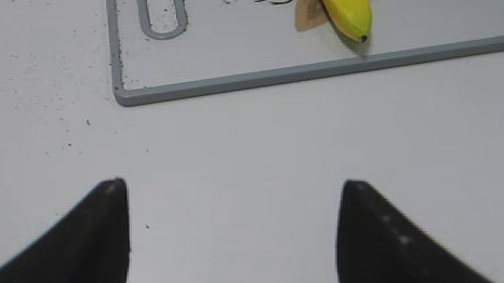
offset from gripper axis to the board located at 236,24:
Right 0.7 centimeters / down 4.3 centimeters
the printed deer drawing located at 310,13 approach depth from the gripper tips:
35.2 centimeters
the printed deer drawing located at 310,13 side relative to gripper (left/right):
Right
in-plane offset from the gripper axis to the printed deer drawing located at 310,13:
Right 7.2 centimeters / down 3.5 centimeters
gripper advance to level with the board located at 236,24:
34.4 centimeters
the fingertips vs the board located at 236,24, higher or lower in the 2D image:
Lower
